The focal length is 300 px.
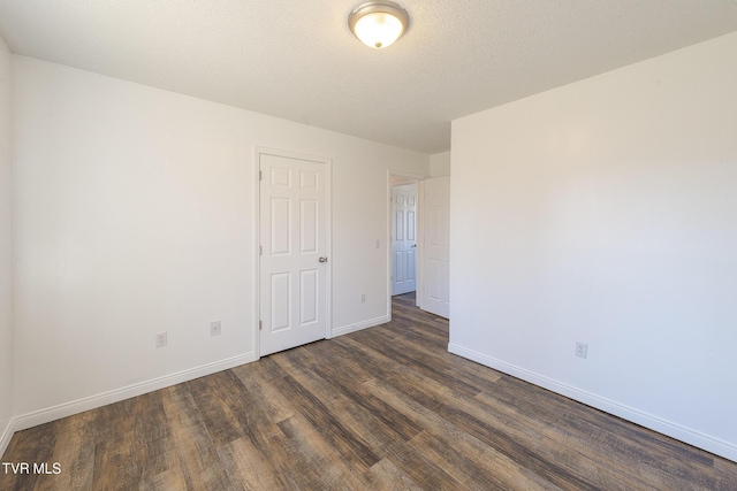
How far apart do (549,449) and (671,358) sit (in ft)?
3.23

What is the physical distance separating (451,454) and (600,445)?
3.02 ft

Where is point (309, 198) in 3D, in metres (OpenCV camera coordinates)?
(-0.64, -0.51, 3.21)

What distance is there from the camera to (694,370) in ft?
5.91

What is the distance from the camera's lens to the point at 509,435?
1861 millimetres

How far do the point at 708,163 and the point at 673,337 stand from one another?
107 cm

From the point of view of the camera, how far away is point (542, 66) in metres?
2.01

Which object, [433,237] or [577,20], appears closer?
[577,20]

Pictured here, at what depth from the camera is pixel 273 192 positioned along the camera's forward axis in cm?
295

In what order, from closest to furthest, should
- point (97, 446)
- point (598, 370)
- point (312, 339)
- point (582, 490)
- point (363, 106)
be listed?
1. point (582, 490)
2. point (97, 446)
3. point (598, 370)
4. point (363, 106)
5. point (312, 339)

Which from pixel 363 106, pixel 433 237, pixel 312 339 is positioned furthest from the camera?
pixel 433 237

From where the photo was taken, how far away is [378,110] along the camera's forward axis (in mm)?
2777

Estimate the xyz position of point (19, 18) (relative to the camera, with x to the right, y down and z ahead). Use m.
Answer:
(-1.82, -1.18, 1.56)

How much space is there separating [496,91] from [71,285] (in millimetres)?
3424

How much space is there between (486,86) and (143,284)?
3.06 meters

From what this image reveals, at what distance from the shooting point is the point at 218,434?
73.3 inches

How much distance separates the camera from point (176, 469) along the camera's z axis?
159 centimetres

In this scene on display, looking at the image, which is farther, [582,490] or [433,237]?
[433,237]

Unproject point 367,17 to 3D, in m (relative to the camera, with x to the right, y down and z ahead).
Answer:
(0.00, -1.13, 1.48)

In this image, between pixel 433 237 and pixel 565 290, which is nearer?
pixel 565 290

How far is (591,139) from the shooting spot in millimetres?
2156

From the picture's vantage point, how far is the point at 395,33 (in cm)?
156

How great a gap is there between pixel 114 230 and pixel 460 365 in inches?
120
